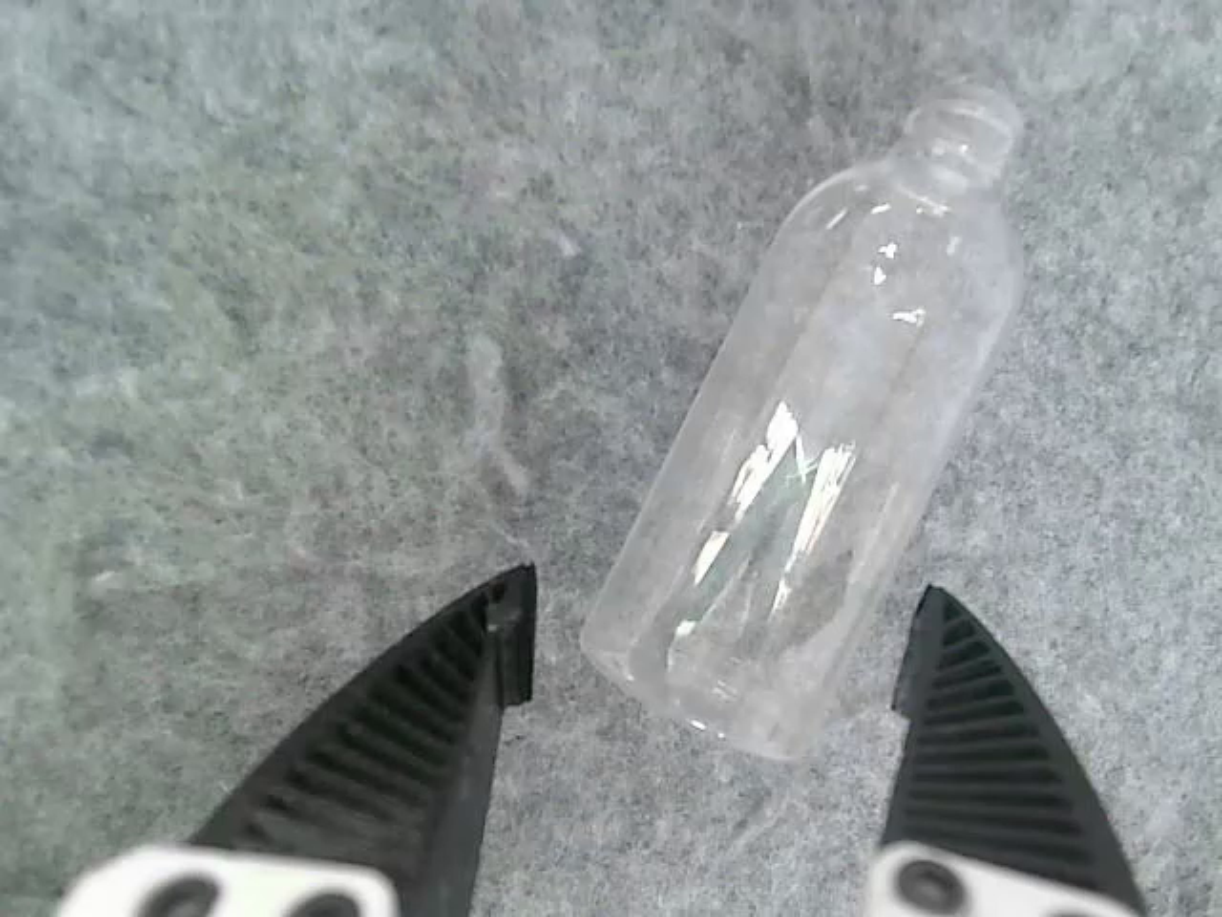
<question>please estimate depth for the bottle</question>
<answer>Roughly 173 mm.</answer>
<question>What does the bottle measure lengthwise?</question>
<answer>Roughly 139 mm.</answer>
